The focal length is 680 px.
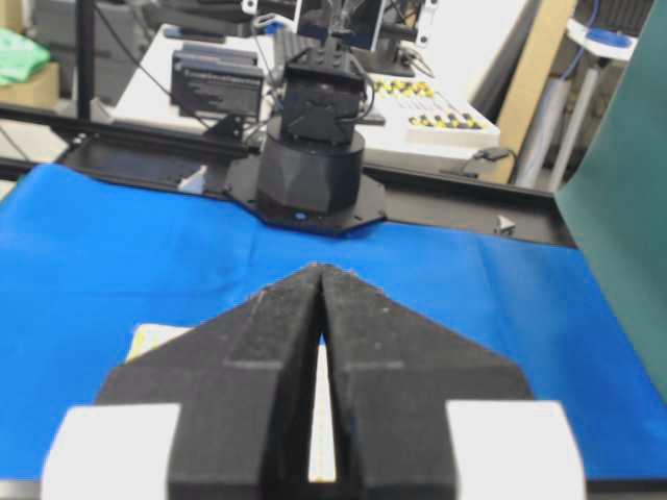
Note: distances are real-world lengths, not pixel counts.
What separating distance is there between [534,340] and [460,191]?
0.352 metres

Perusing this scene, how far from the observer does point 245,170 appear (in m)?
0.818

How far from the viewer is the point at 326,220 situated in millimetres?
743

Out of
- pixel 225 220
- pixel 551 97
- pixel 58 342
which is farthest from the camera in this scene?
pixel 551 97

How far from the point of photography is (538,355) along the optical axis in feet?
2.057

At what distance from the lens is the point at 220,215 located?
0.778 m

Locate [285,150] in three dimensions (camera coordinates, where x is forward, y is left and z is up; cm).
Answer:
(70.8, 4.6, 11.4)

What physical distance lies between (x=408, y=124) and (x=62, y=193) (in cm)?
55.5

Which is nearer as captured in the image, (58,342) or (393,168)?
(58,342)

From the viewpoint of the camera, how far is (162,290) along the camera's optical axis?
63.5 centimetres

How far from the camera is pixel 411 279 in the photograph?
0.711m

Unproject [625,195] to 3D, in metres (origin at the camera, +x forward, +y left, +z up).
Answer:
(0.640, -0.280, 0.061)

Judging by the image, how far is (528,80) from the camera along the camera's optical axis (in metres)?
2.375

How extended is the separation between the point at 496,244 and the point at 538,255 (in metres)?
0.049

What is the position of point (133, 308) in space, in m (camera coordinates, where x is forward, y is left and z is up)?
(0.608, 0.175, -0.044)

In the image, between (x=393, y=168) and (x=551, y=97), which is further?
(x=551, y=97)

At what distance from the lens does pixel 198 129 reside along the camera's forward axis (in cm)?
100.1

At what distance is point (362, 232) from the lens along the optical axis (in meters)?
0.784

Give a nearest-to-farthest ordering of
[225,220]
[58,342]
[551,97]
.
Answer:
[58,342] → [225,220] → [551,97]

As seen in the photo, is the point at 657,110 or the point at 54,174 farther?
the point at 54,174

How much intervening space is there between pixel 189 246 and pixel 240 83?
369mm

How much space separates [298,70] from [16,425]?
391 millimetres

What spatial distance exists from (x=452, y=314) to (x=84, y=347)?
0.341 m
